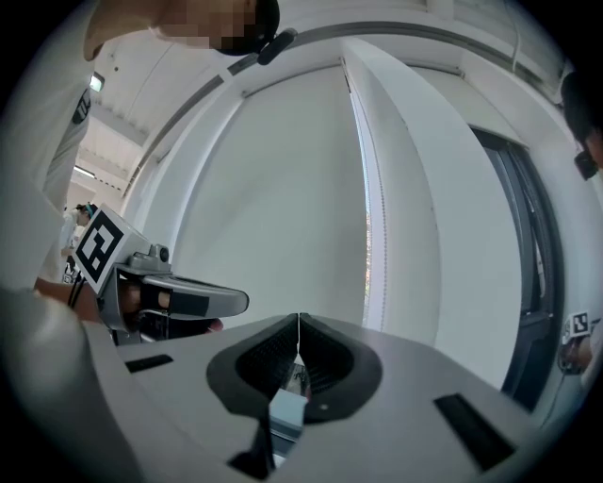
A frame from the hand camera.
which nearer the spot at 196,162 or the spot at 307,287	spot at 307,287
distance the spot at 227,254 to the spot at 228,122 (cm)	88.0
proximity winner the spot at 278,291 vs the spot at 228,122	spot at 278,291
